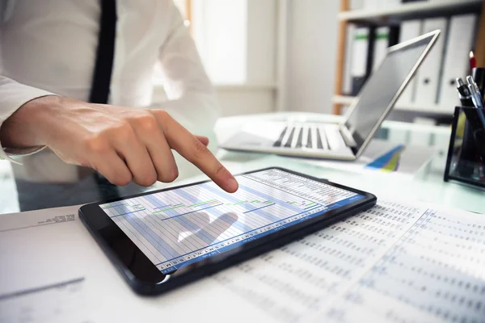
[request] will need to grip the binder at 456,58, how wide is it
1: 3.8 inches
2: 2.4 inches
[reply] 2
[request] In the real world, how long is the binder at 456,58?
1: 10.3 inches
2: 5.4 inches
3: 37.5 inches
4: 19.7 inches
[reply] 1
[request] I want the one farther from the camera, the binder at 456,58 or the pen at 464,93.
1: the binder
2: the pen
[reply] 1
